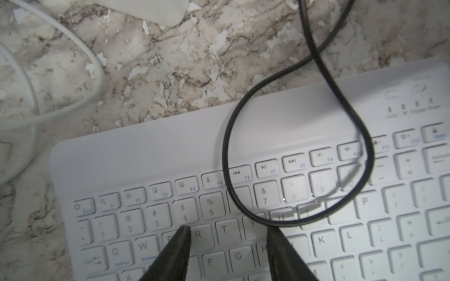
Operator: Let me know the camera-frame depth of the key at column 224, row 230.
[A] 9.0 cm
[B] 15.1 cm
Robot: A
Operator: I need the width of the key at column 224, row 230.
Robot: 1.3 cm
